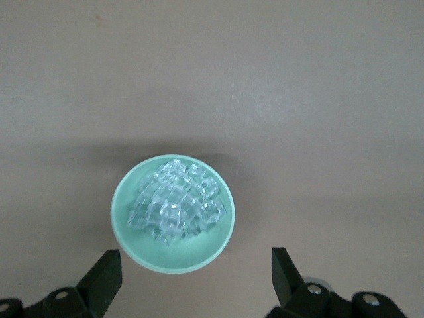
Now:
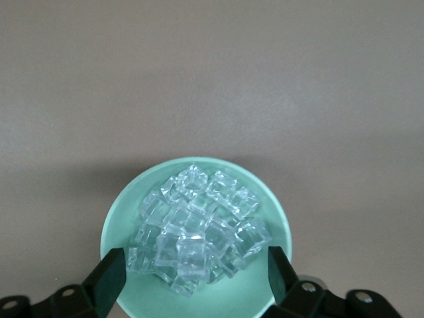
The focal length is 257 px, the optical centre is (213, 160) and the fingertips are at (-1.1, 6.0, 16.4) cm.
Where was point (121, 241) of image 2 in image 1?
[124, 206]
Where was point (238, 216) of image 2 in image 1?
[204, 195]
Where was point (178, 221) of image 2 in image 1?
[163, 195]
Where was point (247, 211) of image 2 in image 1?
[210, 192]
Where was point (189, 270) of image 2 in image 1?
[168, 227]
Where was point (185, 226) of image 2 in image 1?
[168, 199]
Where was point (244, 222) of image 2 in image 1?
[209, 200]
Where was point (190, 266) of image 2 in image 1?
[169, 225]
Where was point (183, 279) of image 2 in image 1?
[164, 233]
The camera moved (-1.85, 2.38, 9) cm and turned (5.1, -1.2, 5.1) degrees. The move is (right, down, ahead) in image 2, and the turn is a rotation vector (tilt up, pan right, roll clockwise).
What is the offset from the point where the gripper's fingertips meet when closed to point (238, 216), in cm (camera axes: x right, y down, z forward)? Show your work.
Match in image 1: (204, 195)
Lens distortion: small
With the camera's turn undone = (204, 195) rotated by (-5.1, 1.2, -5.1) degrees = (214, 219)
Parallax in x = 214 − 238 = -24 px
Pixels from centre = 214 − 213 = 1 px
Depth = (focal length × move right − pixels from centre × move ahead) / parallax = (257 × (-1.85) − 1 × 9) / (-24) = (-475.45 − 9) / (-24) = -484.45 / (-24) = 20.2 cm
Right of the camera = (x − centre x) × depth / focal length = (238 − 213) × 20.2 / 257 = 2.0 cm
Down from the camera = (y − centre y) × depth / focal length = (216 − 160) × 20.2 / 257 = 4.4 cm
Offset = (right, down, depth) − fingertips = (2.0, 4.4, 20.2) − (-1.1, 6.0, 16.4) = (3.1, -1.6, 3.8) cm
Between the fingers? no
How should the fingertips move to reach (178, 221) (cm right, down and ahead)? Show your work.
Match in image 1: (163, 195)
Lens distortion: small
With the camera's turn undone = (163, 195) rotated by (-5.1, 1.2, -5.1) degrees = (172, 223)
Parallax in x = 172 − 178 = -6 px, too small to triangulate
Depth by eye ≈ 20.6 cm
Right of the camera = (x − centre x) × depth / focal length = (178 − 213) × 20.6 / 257 = -2.8 cm
Down from the camera = (y − centre y) × depth / focal length = (221 − 160) × 20.6 / 257 = 4.9 cm
Offset = (right, down, depth) − fingertips = (-2.8, 4.9, 20.6) − (-1.1, 6.0, 16.4) = (-1.7, -1.1, 4.2) cm
Between the fingers? no
